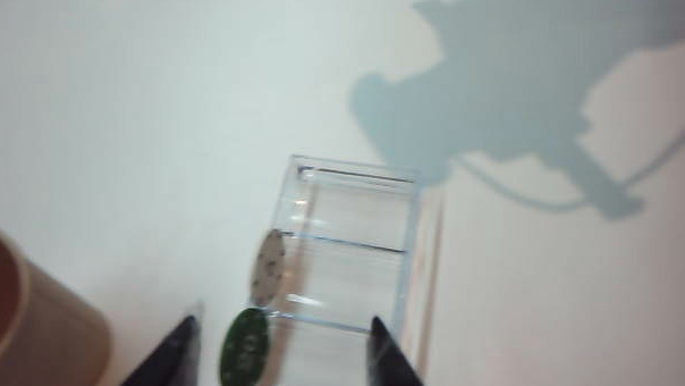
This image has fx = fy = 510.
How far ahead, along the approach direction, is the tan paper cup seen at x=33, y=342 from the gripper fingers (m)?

0.066 meters.

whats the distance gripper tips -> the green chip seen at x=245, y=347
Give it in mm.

156 millimeters.

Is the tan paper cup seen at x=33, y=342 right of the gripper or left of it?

Left.

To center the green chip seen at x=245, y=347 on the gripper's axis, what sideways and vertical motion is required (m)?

0.031 meters to the left, 0.121 meters down.

